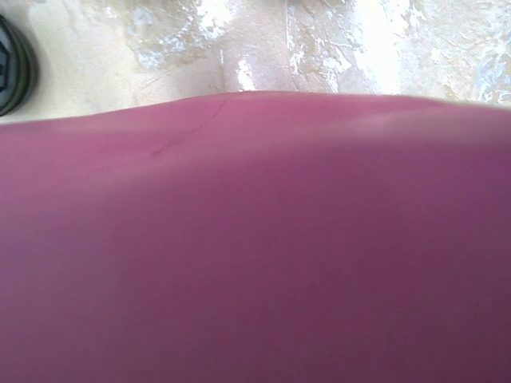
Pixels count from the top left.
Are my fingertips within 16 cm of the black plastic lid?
No.
